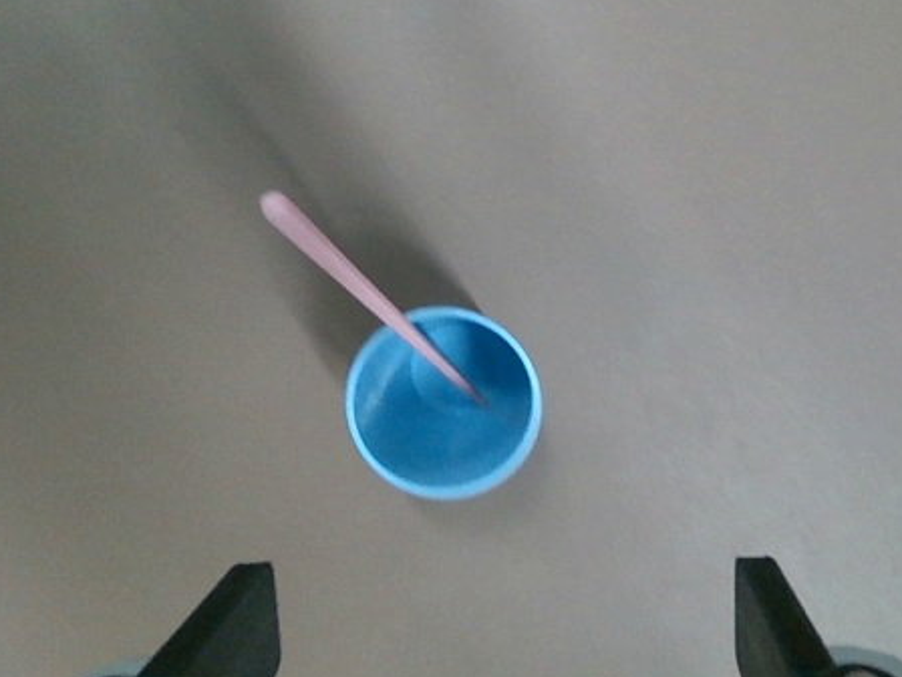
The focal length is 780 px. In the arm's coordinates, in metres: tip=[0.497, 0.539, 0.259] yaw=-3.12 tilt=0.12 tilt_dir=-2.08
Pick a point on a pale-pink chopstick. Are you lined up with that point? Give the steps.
Pale-pink chopstick: pixel (343, 268)
Spot straight below the gripper: (507, 398)
Offset right in the picture ≈ -0.065 m
Offset up in the picture ≈ 0.066 m
Picture right, in the arm's axes = (cos(yaw), sin(yaw)) = (cos(-3.12), sin(-3.12)) = (-1.000, -0.022)
Picture up, in the arm's axes = (-sin(yaw), cos(yaw)) = (0.022, -1.000)
Move = offset right * picture right + offset up * picture up = -0.065 * (-1.000, -0.022) + 0.066 * (0.022, -1.000) = (0.066, -0.065) m
Goal = tip + move = (0.497, 0.539) + (0.066, -0.065) = (0.563, 0.474) m
Distance to move = sqrt(0.066^2 + (-0.065)^2) = 0.093 m
Lined up (within 0.02 m)? 0.093 >= 0.02, so no
